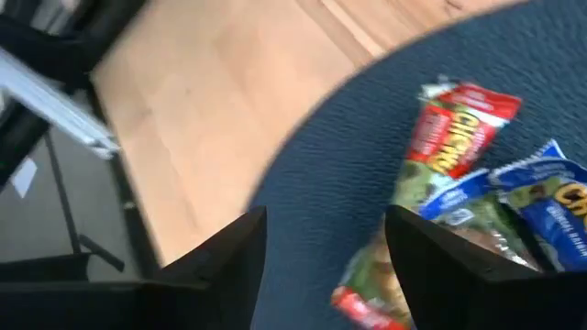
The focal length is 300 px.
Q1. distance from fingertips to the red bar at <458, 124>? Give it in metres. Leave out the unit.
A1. 0.08

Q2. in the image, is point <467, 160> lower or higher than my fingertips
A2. higher

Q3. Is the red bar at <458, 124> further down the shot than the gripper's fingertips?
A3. no

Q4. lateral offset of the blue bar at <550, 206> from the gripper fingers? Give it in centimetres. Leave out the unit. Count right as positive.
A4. 9

